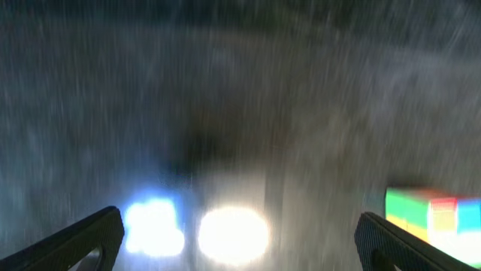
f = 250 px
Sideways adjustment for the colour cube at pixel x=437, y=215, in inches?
right 6.3 in

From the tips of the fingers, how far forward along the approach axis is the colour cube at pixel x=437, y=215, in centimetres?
approx. 7.6 cm

